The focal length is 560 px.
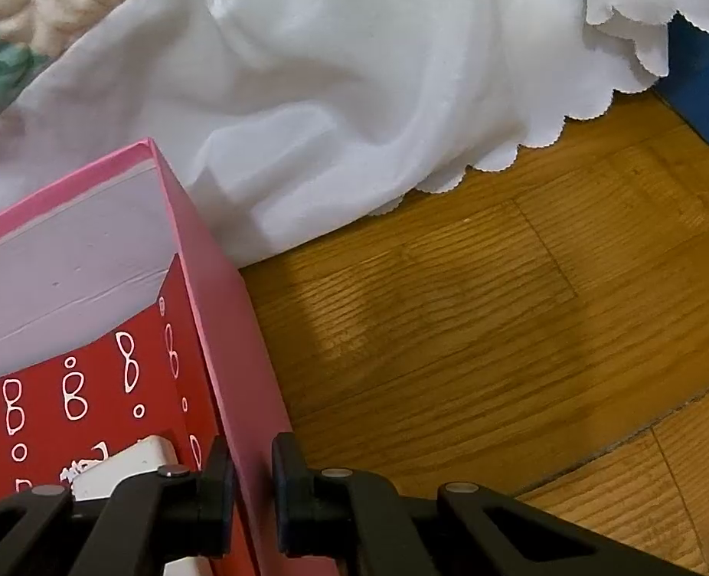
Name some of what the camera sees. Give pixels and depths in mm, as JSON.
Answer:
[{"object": "wooden floor", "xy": [565, 342], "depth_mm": 258}]

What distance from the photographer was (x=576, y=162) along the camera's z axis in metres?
0.309

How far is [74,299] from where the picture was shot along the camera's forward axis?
0.859 ft

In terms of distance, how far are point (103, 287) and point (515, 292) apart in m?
0.205

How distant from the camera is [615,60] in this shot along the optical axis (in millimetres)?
291

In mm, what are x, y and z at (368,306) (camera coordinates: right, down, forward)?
(7, 9, 289)

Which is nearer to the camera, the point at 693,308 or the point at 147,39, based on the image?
the point at 147,39

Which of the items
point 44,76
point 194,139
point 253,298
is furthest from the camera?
point 253,298

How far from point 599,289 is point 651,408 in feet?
0.212

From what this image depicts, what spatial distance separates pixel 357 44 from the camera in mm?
228

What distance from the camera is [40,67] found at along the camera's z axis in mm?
201

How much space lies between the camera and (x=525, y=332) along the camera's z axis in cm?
26.5

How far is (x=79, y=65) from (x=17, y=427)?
192 millimetres

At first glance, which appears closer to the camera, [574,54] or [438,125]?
[438,125]

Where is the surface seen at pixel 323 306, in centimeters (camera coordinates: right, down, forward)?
(-1.6, 0.9, 29.6)

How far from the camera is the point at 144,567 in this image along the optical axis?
6.4 centimetres

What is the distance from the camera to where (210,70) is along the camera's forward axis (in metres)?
0.233

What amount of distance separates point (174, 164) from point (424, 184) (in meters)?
0.135
